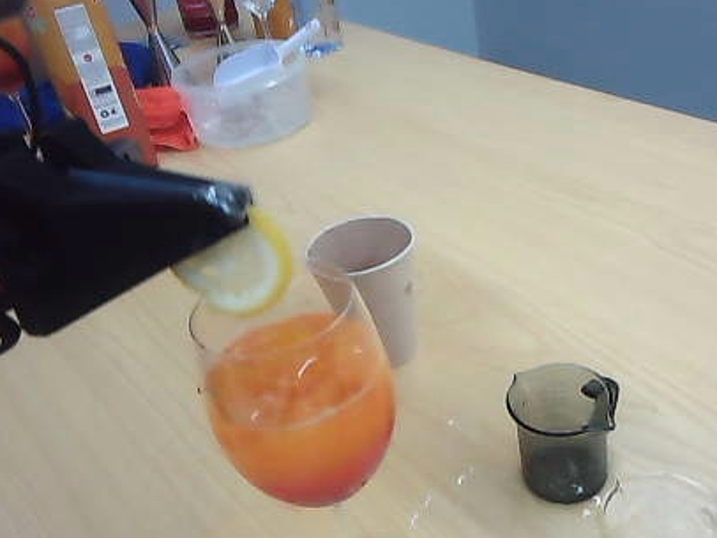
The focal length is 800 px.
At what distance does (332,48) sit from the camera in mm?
1172

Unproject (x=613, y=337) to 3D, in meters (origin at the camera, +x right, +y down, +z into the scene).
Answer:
(0.181, 0.049, 0.555)

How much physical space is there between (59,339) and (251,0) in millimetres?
587

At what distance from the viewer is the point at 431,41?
100.65 inches

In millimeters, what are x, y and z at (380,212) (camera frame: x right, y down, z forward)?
(21, -54, 773)

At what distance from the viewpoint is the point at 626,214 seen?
68.8 centimetres

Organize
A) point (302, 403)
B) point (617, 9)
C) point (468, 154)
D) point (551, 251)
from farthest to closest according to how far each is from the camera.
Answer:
point (617, 9)
point (468, 154)
point (551, 251)
point (302, 403)

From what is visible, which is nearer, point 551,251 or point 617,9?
point 551,251

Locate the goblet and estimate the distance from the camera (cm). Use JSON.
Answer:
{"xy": [299, 406], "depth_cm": 30.9}

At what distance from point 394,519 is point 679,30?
1.722 metres

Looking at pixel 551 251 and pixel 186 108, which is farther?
pixel 186 108

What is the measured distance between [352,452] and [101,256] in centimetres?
11.7

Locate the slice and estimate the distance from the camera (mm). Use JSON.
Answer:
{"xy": [239, 269], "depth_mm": 312}

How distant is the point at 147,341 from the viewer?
66.9cm

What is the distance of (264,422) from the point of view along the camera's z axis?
308 millimetres

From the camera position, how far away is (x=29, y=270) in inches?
11.81

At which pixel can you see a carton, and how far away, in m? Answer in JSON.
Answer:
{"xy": [80, 43], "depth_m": 0.840}

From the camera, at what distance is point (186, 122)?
981 mm

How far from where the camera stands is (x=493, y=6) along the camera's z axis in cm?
248.2

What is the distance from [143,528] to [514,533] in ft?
0.741
